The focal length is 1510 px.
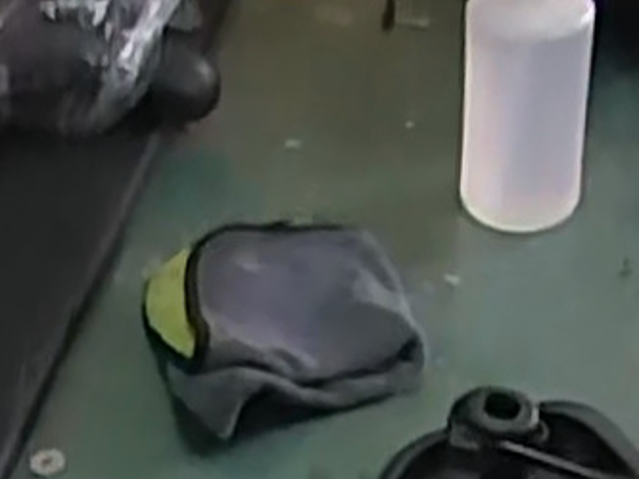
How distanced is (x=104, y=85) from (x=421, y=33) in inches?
12.19

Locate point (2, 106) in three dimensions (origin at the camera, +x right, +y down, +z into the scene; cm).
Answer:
(-19.7, -8.3, 93.6)

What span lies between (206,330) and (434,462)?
169mm

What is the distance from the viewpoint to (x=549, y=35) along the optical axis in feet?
2.726

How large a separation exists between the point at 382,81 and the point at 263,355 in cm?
35.5

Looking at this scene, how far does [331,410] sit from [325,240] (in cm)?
12.5

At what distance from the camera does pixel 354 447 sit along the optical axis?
0.749 metres

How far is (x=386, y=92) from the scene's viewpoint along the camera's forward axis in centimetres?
105.6

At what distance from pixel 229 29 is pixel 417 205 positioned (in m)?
0.269

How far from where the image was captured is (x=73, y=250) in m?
0.866

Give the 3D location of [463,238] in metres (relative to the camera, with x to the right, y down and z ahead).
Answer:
(0.085, 0.000, 0.892)

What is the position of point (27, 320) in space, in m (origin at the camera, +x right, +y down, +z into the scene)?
(-0.162, 0.045, 0.828)

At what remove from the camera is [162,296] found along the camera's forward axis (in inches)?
32.50

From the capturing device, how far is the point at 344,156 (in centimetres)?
99.7

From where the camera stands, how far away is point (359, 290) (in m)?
0.833

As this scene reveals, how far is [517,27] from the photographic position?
83.5cm

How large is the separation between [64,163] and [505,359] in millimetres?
301

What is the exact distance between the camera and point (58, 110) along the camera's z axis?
3.086 feet
